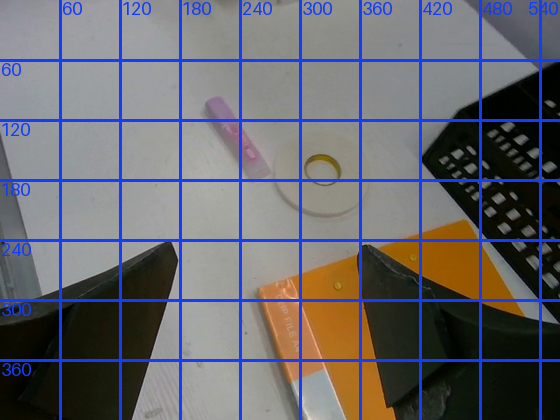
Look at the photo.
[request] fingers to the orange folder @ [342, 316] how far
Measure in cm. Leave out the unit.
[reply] 19.5
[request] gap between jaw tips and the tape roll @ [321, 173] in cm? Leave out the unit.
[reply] 25.7
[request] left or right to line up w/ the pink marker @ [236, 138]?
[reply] left
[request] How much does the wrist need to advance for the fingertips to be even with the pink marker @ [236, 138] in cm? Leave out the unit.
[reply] 23.0
